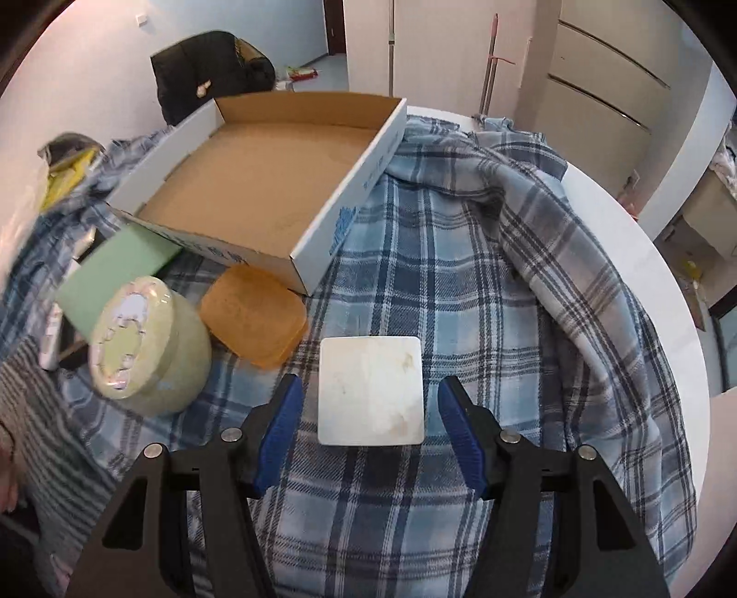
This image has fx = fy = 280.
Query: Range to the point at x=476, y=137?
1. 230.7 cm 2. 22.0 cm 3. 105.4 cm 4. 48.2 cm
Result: 2.
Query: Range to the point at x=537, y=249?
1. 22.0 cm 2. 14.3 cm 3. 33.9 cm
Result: 2.
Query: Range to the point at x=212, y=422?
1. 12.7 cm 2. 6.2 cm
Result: 1.
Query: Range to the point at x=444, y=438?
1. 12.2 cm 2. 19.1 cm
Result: 1.
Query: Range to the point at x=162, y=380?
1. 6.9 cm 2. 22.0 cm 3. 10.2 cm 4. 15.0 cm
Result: 3.
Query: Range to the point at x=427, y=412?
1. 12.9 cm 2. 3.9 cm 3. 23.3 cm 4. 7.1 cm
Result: 1.
